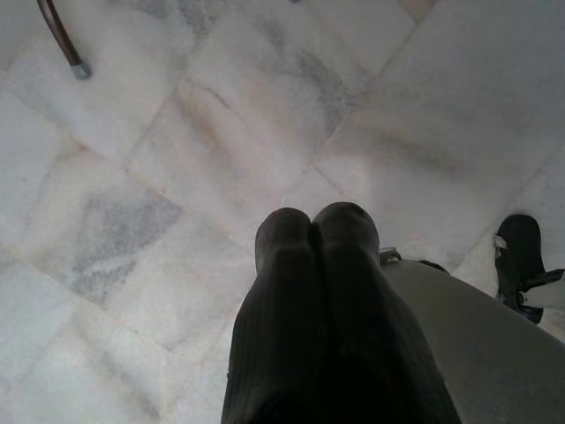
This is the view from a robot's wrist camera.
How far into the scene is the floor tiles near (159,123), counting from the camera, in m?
around 0.643 m

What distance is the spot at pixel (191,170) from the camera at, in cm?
around 63.6 cm

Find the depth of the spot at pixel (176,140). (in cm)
around 64.1 cm

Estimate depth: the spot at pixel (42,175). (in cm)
around 66.1 cm

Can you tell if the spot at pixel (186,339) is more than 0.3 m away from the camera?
yes

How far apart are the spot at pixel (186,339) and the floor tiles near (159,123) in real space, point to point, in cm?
around 39.6 cm

